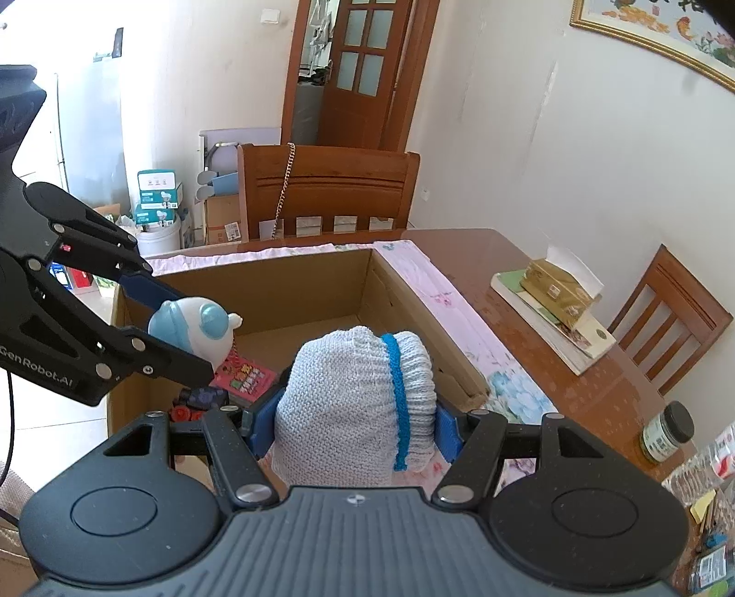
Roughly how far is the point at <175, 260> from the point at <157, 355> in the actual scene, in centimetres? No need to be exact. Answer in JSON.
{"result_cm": 40}

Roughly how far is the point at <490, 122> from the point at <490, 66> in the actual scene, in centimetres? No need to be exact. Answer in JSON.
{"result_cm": 32}

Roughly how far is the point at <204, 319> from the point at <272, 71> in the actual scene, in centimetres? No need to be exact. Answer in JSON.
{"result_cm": 175}

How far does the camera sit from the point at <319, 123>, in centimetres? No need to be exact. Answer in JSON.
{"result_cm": 237}

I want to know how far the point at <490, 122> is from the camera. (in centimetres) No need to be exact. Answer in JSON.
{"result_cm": 142}

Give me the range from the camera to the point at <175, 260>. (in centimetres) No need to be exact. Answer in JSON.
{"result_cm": 48}

